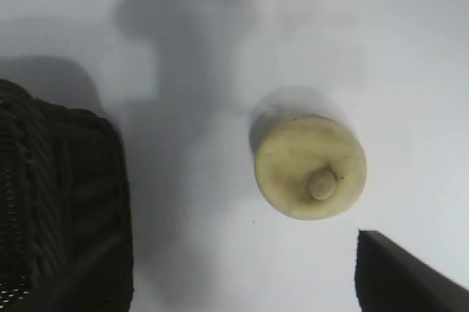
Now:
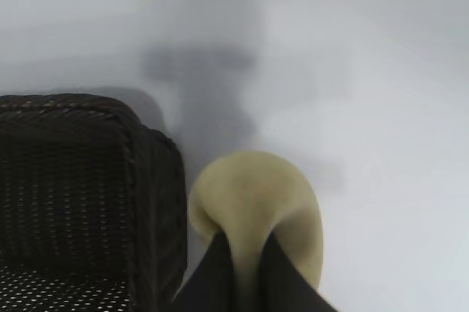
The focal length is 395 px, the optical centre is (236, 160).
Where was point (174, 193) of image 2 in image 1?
[107, 186]
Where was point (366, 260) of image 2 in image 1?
[331, 253]
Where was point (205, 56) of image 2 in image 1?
[141, 17]
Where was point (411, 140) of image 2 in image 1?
[381, 115]
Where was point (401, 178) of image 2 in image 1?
[370, 160]
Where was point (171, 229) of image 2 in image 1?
[104, 230]
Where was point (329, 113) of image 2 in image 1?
[288, 85]
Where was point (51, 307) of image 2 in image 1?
out of view
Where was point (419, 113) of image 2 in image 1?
[390, 82]
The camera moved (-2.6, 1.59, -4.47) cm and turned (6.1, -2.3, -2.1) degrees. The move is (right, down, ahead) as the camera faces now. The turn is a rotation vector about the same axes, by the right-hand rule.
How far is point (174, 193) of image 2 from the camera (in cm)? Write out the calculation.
Same point in image 1: (107, 186)
Lens distortion: small
Corrected for the turn = (107, 186) rotated by (-6.1, 2.3, 2.1) degrees = (121, 224)
Shift in x = 121 - 174 = -53 px
Pixels from centre = 121 - 236 = -115 px
Depth = (focal length × move right - pixels from centre × move ahead) / shift = (395 × (-2.6) - (-115) × (-4.47)) / (-53) = (-1027 - 514.05) / (-53) = -1541.05 / (-53) = 29.1 cm
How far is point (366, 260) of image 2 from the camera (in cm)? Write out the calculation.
Same point in image 1: (331, 253)
Lens distortion: small
Corrected for the turn = (331, 253) rotated by (-6.1, 2.3, 2.1) degrees = (347, 304)
Shift in y = 304 - 260 = 44 px
Pixels from centre = 304 - 160 = 144 px
Depth = (focal length × move down - pixels from centre × move ahead) / shift = (395 × 1.59 - 144 × (-4.47)) / 44 = (628.05 - (-643.68)) / 44 = 1271.73 / 44 = 28.9 cm
